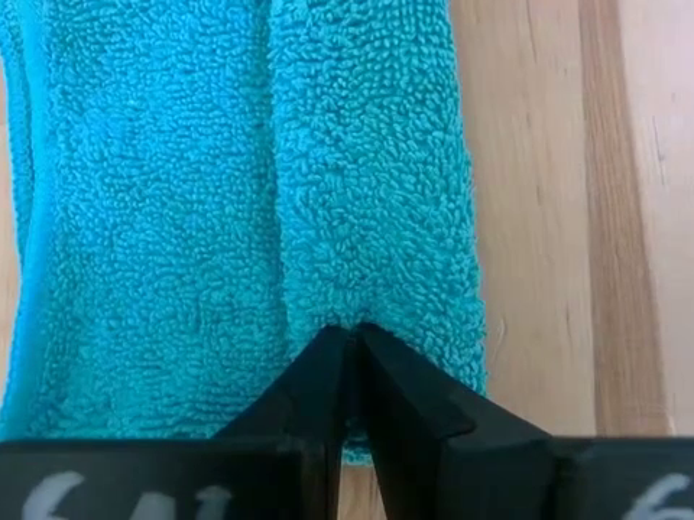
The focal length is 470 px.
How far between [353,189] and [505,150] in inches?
1.56

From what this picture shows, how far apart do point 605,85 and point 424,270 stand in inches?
2.52

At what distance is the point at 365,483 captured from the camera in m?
0.113

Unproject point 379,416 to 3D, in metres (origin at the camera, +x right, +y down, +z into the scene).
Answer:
(0.006, 0.029, 0.087)

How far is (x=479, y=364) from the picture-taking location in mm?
107

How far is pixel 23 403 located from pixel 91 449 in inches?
3.77

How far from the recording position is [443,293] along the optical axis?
107 millimetres

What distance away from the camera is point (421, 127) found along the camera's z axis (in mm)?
110

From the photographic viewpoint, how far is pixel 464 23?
0.400 feet

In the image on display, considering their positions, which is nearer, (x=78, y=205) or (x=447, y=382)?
(x=447, y=382)

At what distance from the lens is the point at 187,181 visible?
4.42 inches

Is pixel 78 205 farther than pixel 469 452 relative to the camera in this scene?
Yes

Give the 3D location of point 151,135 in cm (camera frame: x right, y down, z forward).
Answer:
(-4.9, -3.1, 11.3)

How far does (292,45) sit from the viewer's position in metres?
0.111

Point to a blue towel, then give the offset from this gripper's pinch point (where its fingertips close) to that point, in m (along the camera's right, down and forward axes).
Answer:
[343,312], offset (-0.001, -0.008, -0.003)

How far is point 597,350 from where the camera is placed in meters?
0.113

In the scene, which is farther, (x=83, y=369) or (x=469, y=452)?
(x=83, y=369)

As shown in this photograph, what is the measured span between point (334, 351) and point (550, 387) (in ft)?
0.184
